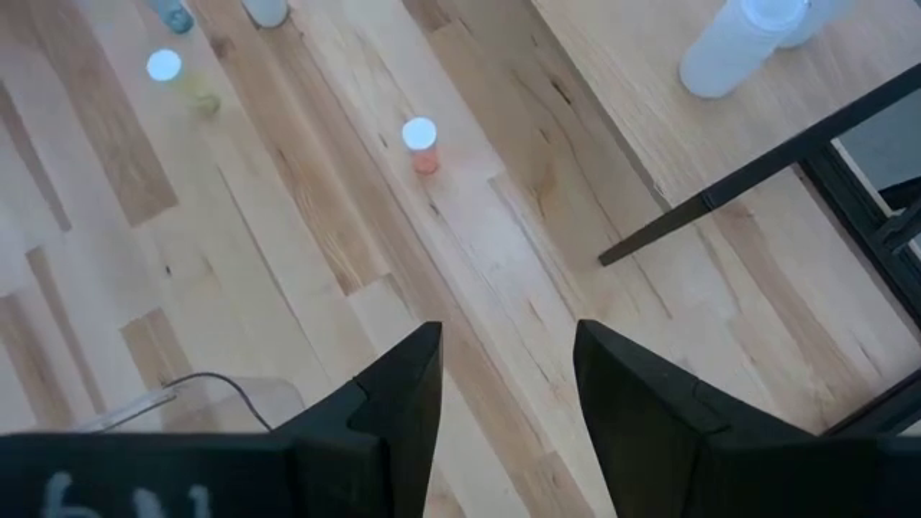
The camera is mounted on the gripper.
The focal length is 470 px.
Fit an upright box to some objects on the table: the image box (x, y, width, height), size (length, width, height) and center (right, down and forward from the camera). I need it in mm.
- orange bottle with white cap: [401, 117, 39, 59]; [27, 24, 62]; [-30, -89, 383] mm
- yellow bottle with white cap: [147, 49, 73, 66]; [46, 26, 62]; [-237, -152, 395] mm

